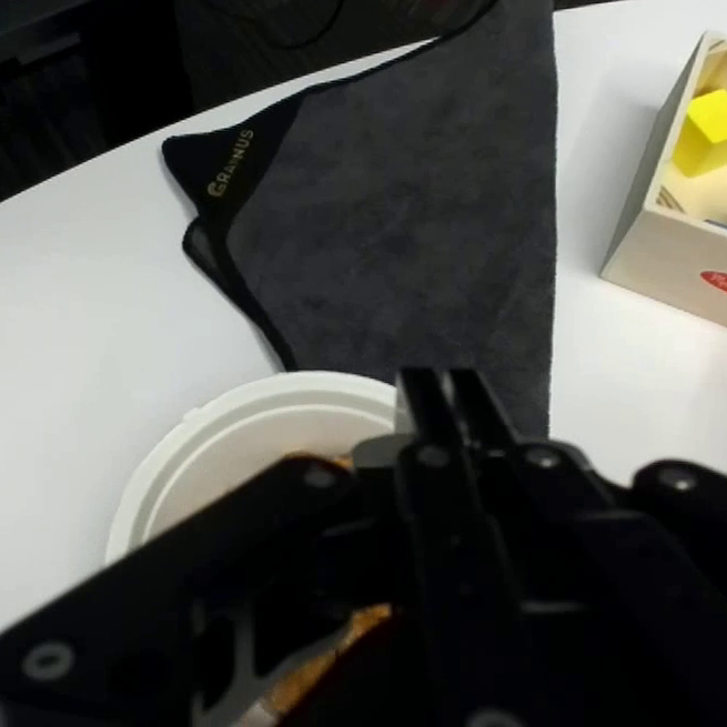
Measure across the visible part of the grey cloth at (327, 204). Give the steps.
Actual size ≈ 19.0 cm
Edge pixels: (195, 203), (553, 206)
Size in pixels = √((553 - 195)² + (206 - 203)²) = 358 px
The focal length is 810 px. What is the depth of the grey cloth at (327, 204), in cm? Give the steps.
Distance from the camera = focal length · actual size / size in pixels = 810 · 19.0 / 358 = 43.0 cm
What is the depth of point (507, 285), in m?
0.409
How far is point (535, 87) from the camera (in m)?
0.468
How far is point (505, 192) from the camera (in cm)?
43.5
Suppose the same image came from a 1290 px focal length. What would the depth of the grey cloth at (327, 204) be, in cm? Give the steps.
Distance from the camera = focal length · actual size / size in pixels = 1290 · 19.0 / 358 = 68.5 cm
